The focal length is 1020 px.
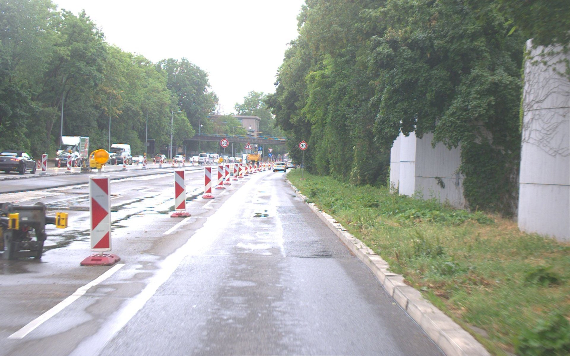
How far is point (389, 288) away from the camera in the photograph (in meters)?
12.3

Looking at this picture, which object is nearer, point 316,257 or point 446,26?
point 316,257

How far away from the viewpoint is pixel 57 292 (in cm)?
1136

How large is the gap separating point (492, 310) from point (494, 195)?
18944mm

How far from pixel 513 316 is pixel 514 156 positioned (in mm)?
19369

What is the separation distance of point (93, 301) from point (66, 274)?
237 cm

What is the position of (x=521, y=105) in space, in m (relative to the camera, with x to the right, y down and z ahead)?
(6.18, -1.78, 26.33)

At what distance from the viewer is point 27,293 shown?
1123 centimetres

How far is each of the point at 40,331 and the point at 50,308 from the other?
1.25 m

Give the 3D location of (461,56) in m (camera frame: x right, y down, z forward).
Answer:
(4.88, -3.22, 27.91)

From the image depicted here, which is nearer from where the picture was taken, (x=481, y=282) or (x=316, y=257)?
(x=481, y=282)

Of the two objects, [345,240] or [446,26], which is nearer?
[345,240]

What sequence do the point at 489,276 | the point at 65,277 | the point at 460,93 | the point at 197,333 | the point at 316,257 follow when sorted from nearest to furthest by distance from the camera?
the point at 197,333 → the point at 489,276 → the point at 65,277 → the point at 316,257 → the point at 460,93

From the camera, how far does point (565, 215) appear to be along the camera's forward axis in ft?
65.4

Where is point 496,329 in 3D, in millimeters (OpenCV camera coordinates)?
(1807, 1303, 8623)

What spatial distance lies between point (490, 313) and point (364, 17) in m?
28.3

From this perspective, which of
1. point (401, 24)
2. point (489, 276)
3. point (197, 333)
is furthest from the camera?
point (401, 24)

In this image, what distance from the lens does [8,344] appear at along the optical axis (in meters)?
8.26

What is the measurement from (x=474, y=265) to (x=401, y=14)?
19.2 meters

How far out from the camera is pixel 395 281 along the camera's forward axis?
40.2 ft

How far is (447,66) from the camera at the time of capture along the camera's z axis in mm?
28360

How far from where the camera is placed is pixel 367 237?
18638 millimetres

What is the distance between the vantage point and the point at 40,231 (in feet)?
48.7
